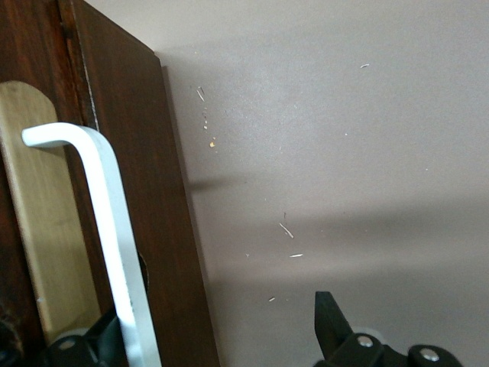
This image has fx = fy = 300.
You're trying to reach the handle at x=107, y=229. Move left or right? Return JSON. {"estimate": "left"}
